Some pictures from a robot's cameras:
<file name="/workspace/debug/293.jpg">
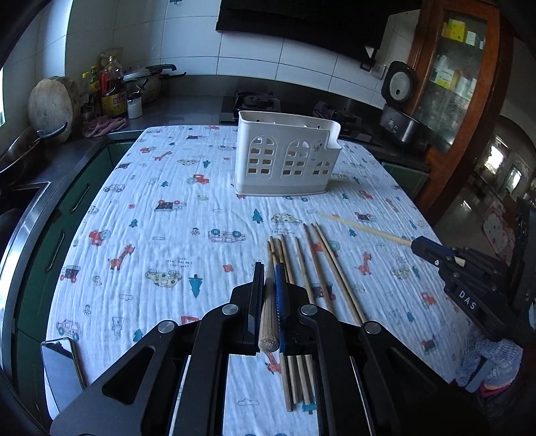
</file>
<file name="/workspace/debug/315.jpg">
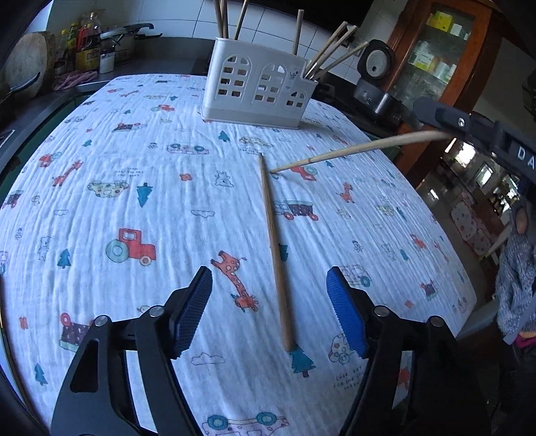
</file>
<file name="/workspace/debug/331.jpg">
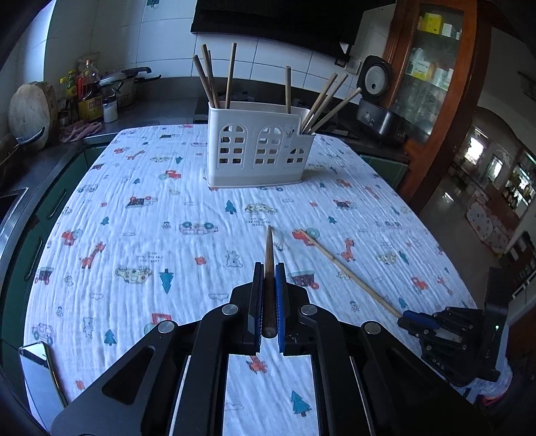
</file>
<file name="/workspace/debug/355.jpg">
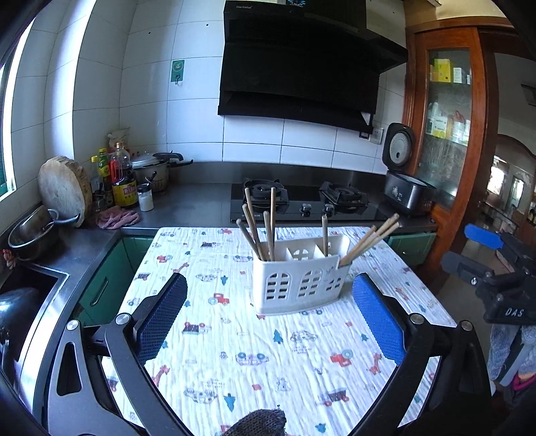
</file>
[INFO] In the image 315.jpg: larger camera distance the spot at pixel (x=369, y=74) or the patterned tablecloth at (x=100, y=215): The spot at pixel (x=369, y=74).
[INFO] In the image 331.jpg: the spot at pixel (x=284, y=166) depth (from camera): 37.7cm.
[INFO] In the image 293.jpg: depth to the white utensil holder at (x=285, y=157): 33.9cm.
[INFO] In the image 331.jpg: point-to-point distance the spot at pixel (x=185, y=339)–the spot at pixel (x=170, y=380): 2.2cm.
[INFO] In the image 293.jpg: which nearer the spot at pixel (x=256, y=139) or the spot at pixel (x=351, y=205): The spot at pixel (x=256, y=139).
